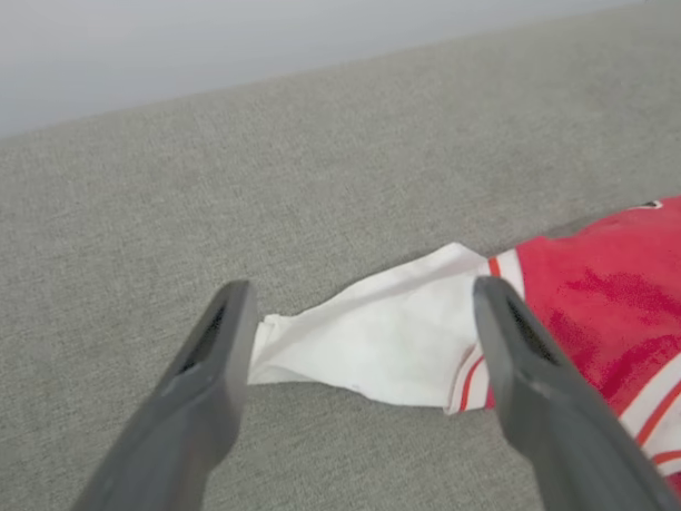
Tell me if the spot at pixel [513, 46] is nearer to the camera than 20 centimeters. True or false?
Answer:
false
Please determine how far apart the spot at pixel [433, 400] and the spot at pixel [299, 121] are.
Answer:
about 18.8 centimeters
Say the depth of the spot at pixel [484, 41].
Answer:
about 39.1 centimeters
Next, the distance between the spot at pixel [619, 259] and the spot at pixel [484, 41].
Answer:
about 23.7 centimeters
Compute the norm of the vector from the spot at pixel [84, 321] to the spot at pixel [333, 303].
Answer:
about 11.2 centimeters
